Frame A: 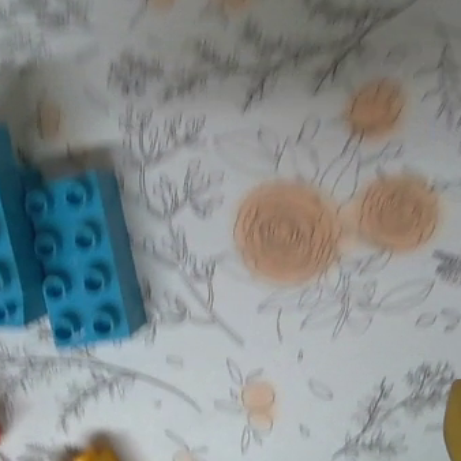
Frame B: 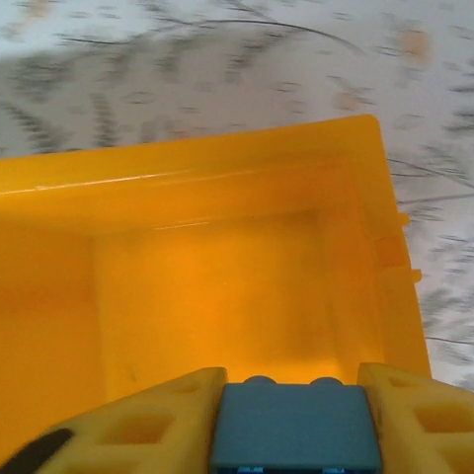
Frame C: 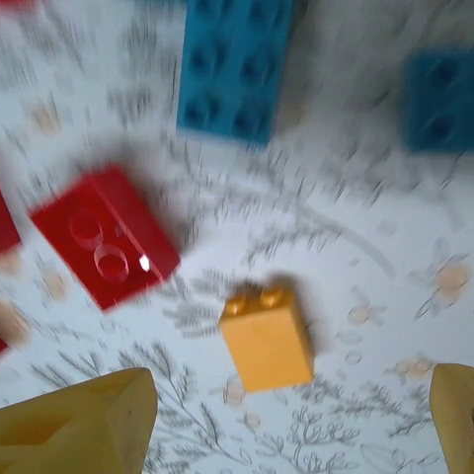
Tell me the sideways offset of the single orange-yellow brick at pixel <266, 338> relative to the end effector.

Left: 1.0 cm

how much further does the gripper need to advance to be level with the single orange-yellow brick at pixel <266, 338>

~5.8 cm

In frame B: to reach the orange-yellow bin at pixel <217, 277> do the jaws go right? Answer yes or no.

No

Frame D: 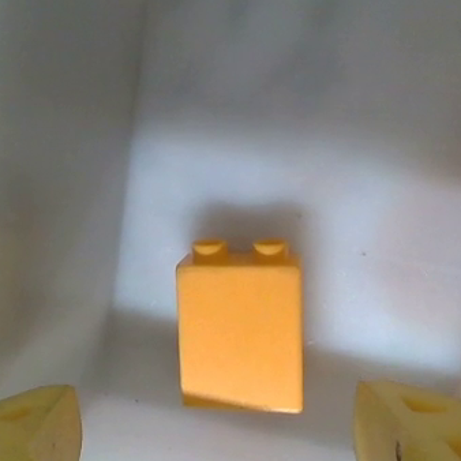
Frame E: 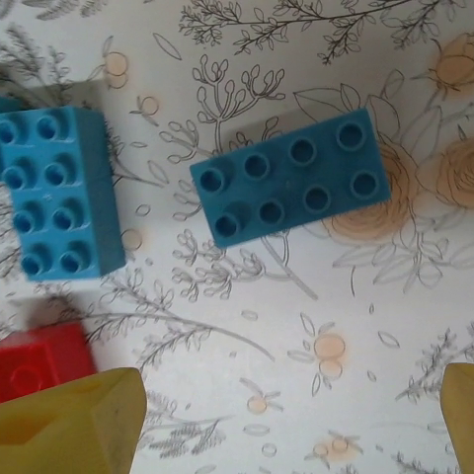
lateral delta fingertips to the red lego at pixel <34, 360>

Left: 10.2 cm

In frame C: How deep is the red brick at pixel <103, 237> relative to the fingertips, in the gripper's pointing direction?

~6.0 cm

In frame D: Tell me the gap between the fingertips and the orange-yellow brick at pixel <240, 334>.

~4.1 cm

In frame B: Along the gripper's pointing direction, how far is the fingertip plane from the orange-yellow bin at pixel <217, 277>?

~7.4 cm

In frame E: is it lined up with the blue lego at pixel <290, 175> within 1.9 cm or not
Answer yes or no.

No

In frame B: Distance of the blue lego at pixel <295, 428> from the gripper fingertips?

~2.2 cm

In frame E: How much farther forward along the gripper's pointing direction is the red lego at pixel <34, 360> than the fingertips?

~4.8 cm

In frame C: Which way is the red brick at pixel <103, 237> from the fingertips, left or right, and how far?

Left: 7.0 cm

